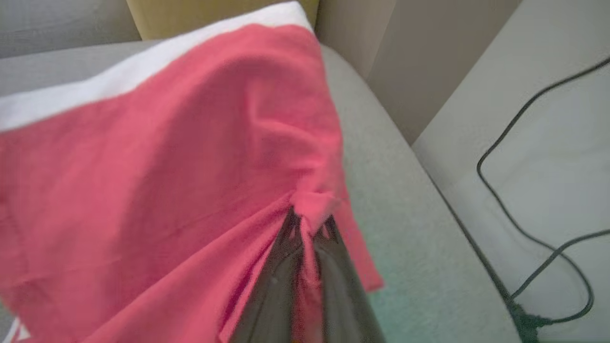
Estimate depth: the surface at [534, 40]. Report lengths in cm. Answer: 31.9
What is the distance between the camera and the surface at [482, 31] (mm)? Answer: 349
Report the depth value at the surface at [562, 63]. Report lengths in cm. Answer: 29.6
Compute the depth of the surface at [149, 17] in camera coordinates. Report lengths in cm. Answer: 33.0
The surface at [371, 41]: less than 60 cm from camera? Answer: Yes
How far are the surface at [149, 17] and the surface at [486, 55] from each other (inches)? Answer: 21.0
